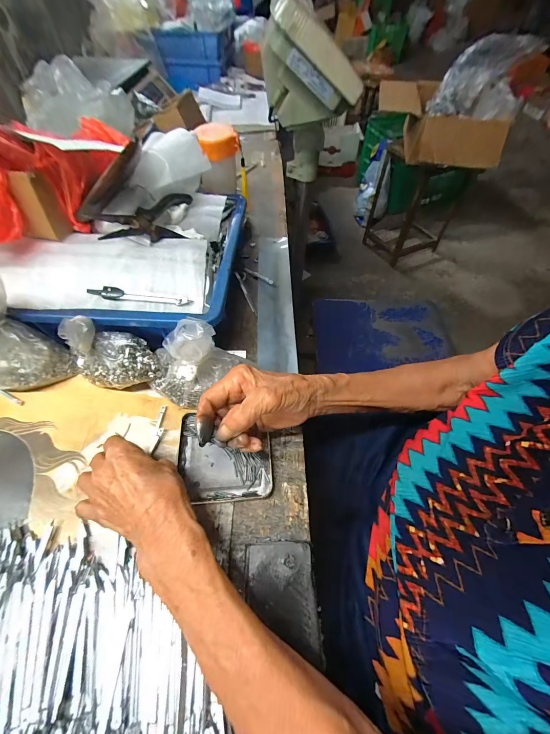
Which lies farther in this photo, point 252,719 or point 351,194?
point 351,194

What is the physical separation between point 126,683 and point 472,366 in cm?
40.0

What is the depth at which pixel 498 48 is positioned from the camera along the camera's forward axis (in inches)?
43.39

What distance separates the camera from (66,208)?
0.35 meters

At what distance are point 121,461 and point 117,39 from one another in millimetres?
1821

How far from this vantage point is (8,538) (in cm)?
26.8

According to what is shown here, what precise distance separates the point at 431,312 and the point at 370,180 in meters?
0.99

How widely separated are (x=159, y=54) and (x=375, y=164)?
1.13 metres

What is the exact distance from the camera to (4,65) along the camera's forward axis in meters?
1.16

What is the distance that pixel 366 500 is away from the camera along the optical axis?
0.36 metres

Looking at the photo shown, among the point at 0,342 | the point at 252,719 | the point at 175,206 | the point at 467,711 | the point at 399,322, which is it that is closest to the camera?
the point at 252,719

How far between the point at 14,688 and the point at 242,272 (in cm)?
49.3

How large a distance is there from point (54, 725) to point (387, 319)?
118.4 centimetres

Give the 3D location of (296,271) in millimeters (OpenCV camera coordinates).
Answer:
(106, -467, 1450)

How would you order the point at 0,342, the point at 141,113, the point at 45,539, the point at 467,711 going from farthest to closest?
1. the point at 141,113
2. the point at 0,342
3. the point at 45,539
4. the point at 467,711

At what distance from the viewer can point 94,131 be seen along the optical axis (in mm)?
437

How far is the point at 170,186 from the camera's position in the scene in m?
0.39

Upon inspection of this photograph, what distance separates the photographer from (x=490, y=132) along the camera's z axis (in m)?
0.97

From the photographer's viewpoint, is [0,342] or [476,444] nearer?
[476,444]

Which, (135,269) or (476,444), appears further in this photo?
(135,269)

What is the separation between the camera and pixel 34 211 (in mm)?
343

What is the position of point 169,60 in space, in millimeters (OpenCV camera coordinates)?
(-446, -1293, 1252)

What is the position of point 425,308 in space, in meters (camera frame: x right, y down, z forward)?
(0.592, -0.229, 1.169)
